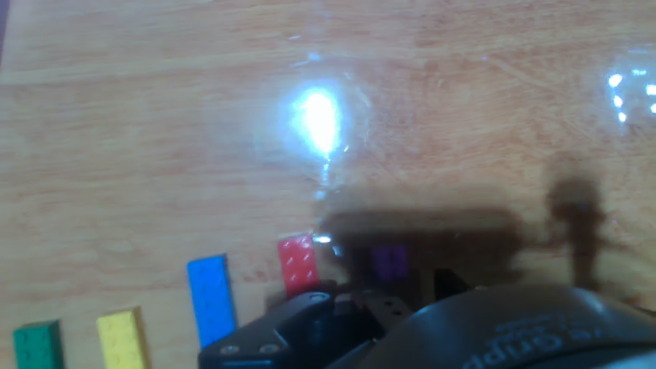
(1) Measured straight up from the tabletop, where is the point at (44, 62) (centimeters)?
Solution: 0.0 cm
